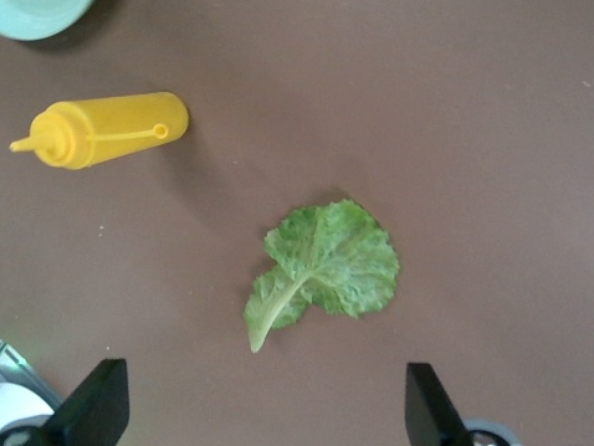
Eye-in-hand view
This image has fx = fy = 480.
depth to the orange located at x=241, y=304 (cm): orange not found
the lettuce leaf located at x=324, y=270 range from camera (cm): 44
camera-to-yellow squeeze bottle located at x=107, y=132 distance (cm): 33
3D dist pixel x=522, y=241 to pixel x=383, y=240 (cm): 11
